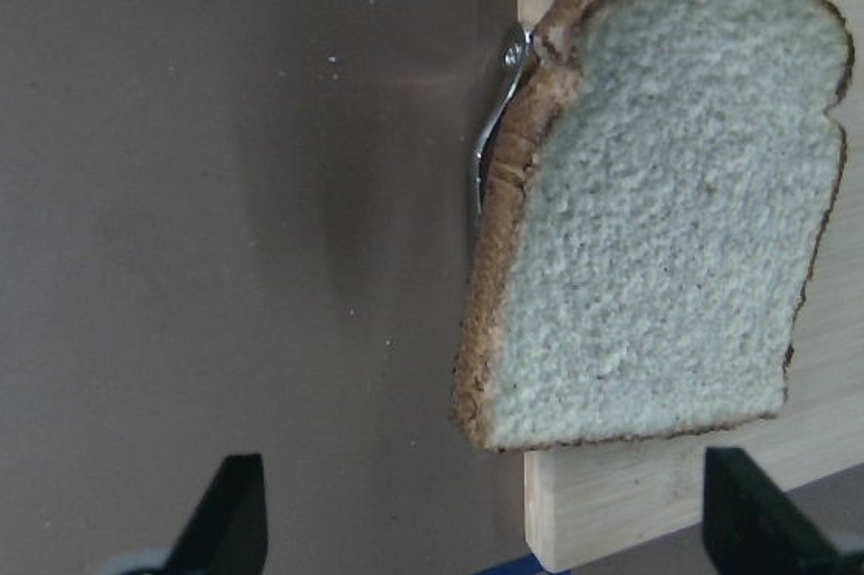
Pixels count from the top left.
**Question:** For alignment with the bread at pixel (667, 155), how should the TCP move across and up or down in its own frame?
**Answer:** right 5.1 cm, up 6.7 cm

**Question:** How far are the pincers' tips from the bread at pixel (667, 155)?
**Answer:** 9.2 cm

